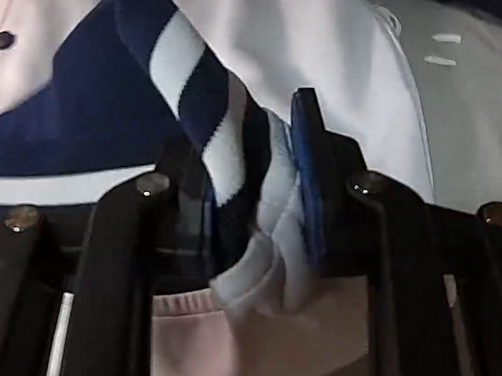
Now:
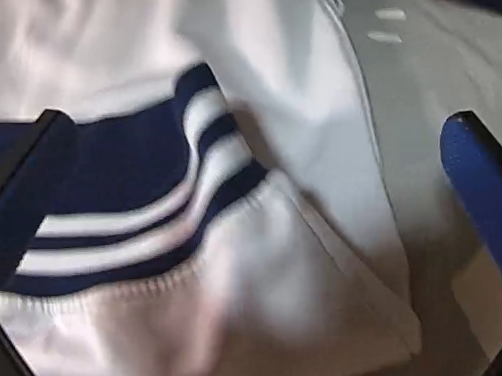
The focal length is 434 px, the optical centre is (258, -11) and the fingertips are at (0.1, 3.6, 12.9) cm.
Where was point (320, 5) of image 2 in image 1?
[380, 25]
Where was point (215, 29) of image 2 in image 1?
[275, 45]
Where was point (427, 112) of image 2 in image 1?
[479, 137]
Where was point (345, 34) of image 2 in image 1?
[404, 56]
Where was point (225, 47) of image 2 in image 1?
[284, 64]
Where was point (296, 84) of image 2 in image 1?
[354, 105]
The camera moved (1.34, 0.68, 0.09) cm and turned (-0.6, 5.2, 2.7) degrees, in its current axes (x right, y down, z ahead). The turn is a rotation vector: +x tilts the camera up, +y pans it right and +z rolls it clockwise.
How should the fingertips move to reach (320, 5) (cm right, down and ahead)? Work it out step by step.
Match in image 1: (380, 25)
Lens distortion: too large to triangulate
Depth ≈ 25.8 cm
Right of the camera = (x − centre x) × depth / focal length = (320 − 258) × 25.8 / 434 = 3.7 cm
Down from the camera = (y − centre y) × depth / focal length = (5 − (-11)) × 25.8 / 434 = 1.0 cm
From the fingertips = (right, down, depth) − fingertips = (3.7, 1.0, 25.8) − (0.1, 3.6, 12.9) = (3.6, -2.6, 12.9) cm
Between the fingers? no
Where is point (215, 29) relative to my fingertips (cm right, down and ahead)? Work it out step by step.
Match in image 1: (275, 45)
Lens distortion: small
With the camera's turn undone = (275, 45) rotated by (0.6, -5.2, -2.7) degrees = (238, 40)
Shift in x = 238 − 215 = 23 px
Pixels from centre = 238 − 258 = -20 px
Depth = (focal length × move right − pixels from centre × move ahead) / shift = (434 × 1.34 − (-20) × 0.09) / 23 = (581.56 − (-1.8)) / 23 = 583.36 / 23 = 25.4 cm
Right of the camera = (x − centre x) × depth / focal length = (215 − 258) × 25.4 / 434 = -2.5 cm
Down from the camera = (y − centre y) × depth / focal length = (29 − (-11)) × 25.4 / 434 = 2.3 cm
From the fingertips = (right, down, depth) − fingertips = (-2.5, 2.3, 25.4) − (0.1, 3.6, 12.9) = (-2.6, -1.3, 12.5) cm
Between the fingers? no
